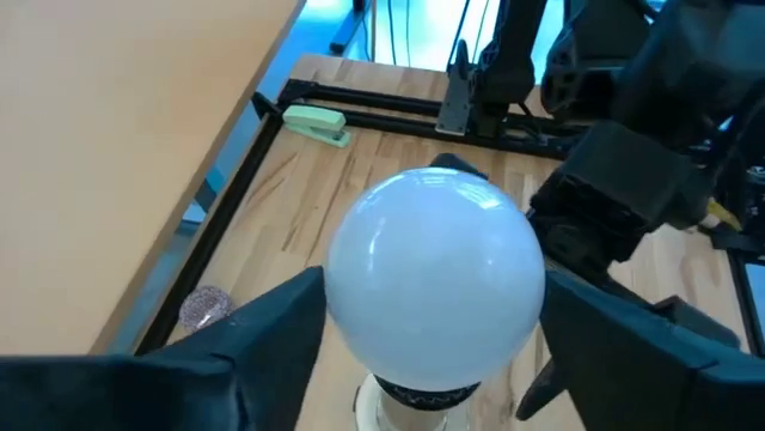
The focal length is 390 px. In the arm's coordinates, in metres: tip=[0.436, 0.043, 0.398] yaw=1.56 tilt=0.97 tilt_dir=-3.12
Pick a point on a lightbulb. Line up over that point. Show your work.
Lightbulb: pixel (436, 278)
Where the gripper would land: (421, 286)
Error right in the picture ≈ 0.003 m
Error up in the picture ≈ -0.008 m (measured parallel to the ground, though from here the point appears above the landing spot)
Picture right, in the arm's axes = (cos(yaw), sin(yaw)) = (cos(1.56), sin(1.56)) = (0.011, 1.000)
Picture up, in the arm's axes = (-sin(yaw), cos(yaw)) = (-1.000, 0.011)
Move = error right * picture right + error up * picture up = 0.003 * (0.011, 1.000) + (-0.008) * (-1.000, 0.011) = (0.008, 0.003) m
Goal = tip + move = (0.436, 0.043) + (0.008, 0.003) = (0.444, 0.046) m
Length of the move = sqrt(0.008^2 + 0.003^2) = 0.009 m
Lined up before moving (within 0.02 m)? 0.009 < 0.02, so yes
